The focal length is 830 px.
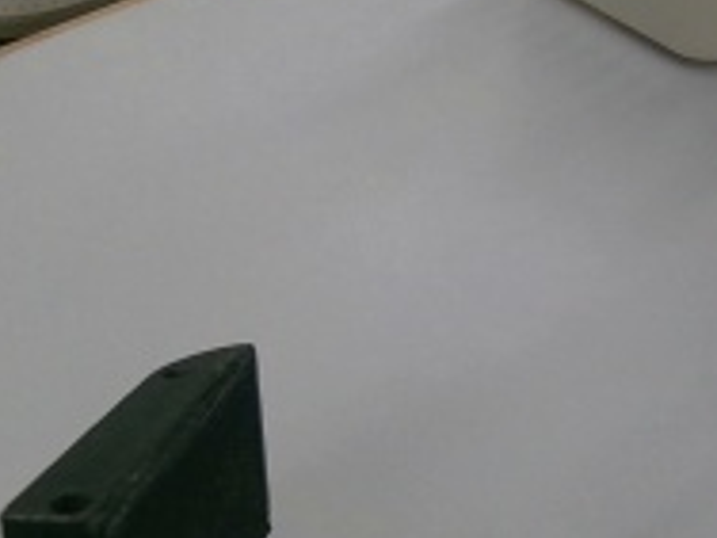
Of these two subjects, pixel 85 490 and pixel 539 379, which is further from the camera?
pixel 539 379

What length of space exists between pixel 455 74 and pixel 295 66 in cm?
7.1

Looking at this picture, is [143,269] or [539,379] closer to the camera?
[539,379]

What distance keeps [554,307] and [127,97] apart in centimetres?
22.3

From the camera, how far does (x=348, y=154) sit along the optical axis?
30.5 cm

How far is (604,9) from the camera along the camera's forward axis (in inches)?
12.76

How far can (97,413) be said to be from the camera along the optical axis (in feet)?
0.79

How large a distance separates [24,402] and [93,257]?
61mm

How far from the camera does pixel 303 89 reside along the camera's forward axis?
34.5cm

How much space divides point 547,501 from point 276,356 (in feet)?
0.30

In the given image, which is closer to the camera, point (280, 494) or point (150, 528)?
point (150, 528)

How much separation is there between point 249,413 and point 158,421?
1.6 cm

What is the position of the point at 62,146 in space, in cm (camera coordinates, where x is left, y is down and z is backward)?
(11.5, -4.7, -35.4)

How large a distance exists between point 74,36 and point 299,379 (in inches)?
10.45

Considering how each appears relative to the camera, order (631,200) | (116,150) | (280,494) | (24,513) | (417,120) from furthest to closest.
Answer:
(116,150), (417,120), (631,200), (280,494), (24,513)

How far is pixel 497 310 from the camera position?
0.23m

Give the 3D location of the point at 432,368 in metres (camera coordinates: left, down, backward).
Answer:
(-0.020, 0.027, -0.222)

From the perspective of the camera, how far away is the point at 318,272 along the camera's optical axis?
0.26 meters

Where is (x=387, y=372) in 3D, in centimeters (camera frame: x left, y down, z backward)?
(-0.8, 2.8, -22.6)

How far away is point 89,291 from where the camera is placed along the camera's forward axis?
0.927 feet

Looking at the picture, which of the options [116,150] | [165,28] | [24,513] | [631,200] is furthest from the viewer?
[165,28]

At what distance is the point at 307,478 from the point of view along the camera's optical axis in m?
0.21

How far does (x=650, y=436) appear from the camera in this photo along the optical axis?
0.621 feet
